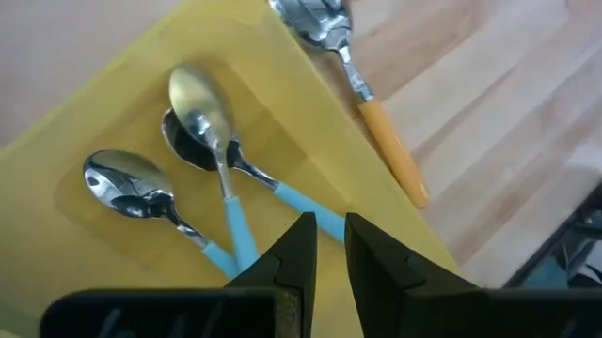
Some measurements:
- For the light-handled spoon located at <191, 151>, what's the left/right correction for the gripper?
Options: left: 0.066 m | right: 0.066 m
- left: 0.066 m
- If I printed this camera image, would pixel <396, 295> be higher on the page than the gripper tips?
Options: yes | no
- no
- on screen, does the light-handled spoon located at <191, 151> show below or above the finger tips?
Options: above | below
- above
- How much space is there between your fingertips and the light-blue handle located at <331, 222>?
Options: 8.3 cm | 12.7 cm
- 8.3 cm
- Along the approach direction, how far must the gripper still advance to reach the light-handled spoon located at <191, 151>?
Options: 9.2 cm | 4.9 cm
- 4.9 cm
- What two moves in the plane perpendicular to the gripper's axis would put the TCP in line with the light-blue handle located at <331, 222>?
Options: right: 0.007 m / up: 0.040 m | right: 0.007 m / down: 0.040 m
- right: 0.007 m / down: 0.040 m
